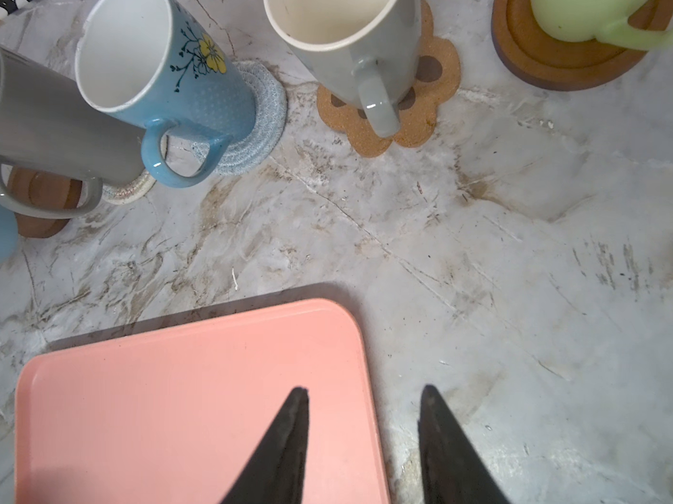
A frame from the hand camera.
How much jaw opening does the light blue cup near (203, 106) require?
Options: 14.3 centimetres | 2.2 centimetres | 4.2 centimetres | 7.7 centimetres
7.7 centimetres
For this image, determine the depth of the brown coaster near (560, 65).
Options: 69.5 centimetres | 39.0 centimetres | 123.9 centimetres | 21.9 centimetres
21.9 centimetres
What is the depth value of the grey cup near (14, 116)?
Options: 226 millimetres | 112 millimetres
226 millimetres
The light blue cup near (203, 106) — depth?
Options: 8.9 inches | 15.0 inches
8.9 inches
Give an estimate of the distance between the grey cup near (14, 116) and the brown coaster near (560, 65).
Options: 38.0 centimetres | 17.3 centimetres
38.0 centimetres
